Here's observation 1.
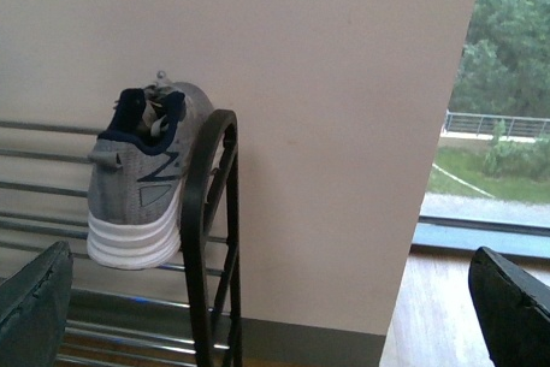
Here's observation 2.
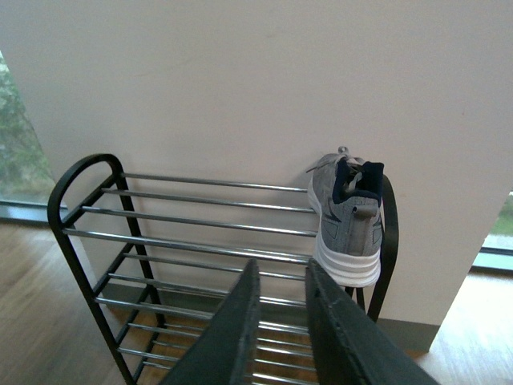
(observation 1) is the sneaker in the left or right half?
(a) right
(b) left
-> b
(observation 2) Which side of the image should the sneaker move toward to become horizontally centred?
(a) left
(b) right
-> a
